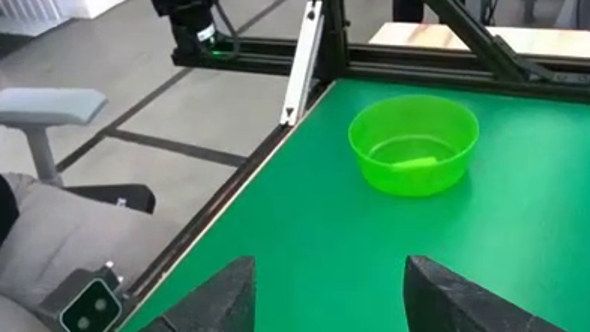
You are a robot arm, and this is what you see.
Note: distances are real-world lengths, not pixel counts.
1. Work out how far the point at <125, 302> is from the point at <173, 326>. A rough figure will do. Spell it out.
Thirty-six centimetres
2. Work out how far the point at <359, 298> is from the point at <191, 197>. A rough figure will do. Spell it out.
One hundred seventy-five centimetres
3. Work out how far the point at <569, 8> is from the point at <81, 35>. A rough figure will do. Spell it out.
Three hundred fifty-five centimetres
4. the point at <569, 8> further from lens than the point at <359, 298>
Yes
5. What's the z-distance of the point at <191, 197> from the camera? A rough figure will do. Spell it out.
Two hundred five centimetres
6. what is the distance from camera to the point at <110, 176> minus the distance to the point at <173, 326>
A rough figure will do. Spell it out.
Two hundred twenty-three centimetres
